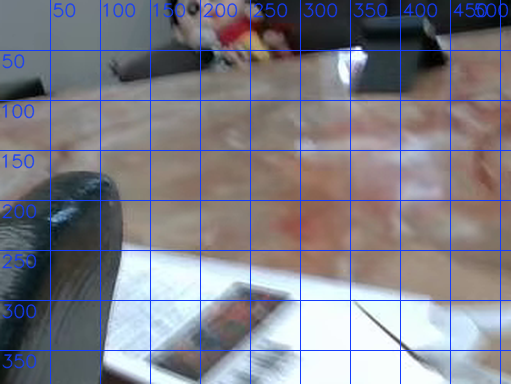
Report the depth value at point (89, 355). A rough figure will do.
3 inches
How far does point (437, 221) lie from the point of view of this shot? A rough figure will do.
15 inches
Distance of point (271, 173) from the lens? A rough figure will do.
19 inches
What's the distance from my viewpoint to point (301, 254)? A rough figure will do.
14 inches
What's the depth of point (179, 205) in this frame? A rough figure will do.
18 inches
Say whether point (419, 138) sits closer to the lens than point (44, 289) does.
no
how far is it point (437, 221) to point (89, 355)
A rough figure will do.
13 inches
